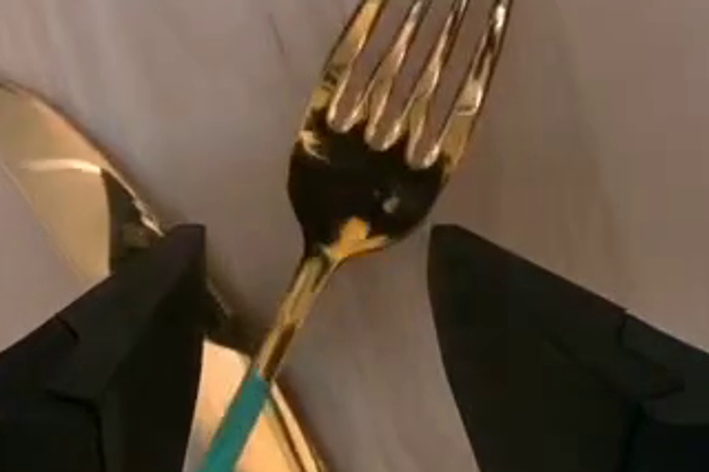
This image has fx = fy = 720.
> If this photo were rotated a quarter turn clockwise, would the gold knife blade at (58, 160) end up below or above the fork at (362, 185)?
above
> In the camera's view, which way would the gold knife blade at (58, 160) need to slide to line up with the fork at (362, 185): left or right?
right
